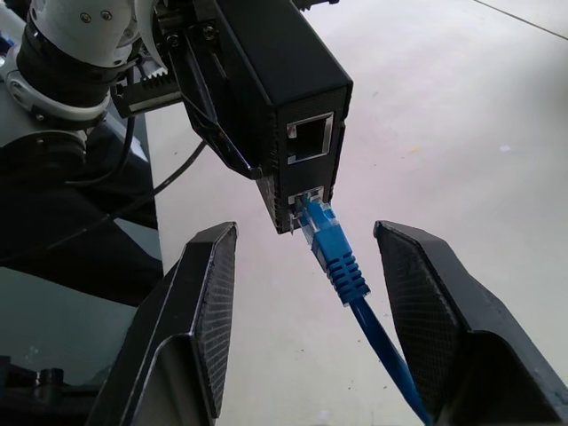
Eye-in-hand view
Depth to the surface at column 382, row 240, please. Roughly 10.3 centimeters from the viewpoint.
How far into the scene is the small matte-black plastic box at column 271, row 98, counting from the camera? It's about 8.2 centimeters away.
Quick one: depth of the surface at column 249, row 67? Looks like 8.7 centimeters.
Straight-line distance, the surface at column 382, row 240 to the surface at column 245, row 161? approx 4.8 centimeters
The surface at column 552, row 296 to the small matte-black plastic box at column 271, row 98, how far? About 19.6 centimeters, straight-line.
